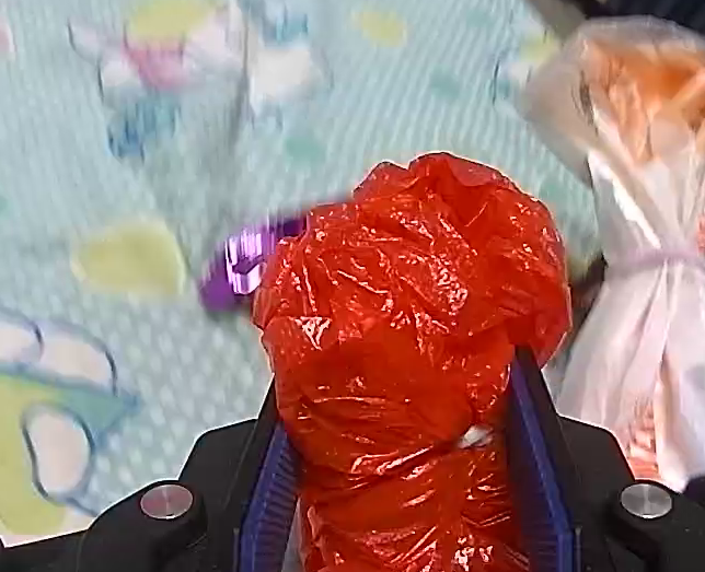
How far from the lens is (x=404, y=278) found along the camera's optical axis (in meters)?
0.10

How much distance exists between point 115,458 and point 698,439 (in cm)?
15.0

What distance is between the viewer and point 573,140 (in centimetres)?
19.9

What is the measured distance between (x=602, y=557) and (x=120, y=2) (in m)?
0.27

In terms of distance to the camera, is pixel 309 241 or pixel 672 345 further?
pixel 672 345

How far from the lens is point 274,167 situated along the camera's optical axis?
0.799 ft

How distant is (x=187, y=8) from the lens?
0.27m

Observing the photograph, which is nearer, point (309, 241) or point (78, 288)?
point (309, 241)

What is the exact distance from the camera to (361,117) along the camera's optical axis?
283mm

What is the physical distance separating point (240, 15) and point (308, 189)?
9.2cm

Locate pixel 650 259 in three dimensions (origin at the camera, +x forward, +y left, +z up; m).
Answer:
(0.180, -0.085, 0.006)

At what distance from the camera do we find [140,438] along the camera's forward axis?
0.17 metres

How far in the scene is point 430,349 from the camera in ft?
0.33

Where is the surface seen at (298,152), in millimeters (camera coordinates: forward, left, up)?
(254, 21, 51)

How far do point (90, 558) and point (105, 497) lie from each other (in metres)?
0.10

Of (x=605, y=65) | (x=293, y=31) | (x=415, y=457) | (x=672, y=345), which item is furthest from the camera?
(x=293, y=31)

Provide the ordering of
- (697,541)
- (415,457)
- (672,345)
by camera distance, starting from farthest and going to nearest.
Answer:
(672,345)
(415,457)
(697,541)

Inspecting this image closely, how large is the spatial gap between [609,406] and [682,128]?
0.09 metres

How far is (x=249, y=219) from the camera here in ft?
0.73

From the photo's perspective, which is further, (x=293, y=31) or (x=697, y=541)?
(x=293, y=31)

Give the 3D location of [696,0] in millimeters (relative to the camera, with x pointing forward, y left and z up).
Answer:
(1767, -1071, 875)

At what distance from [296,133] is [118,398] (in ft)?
0.43

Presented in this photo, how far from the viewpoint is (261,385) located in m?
0.19
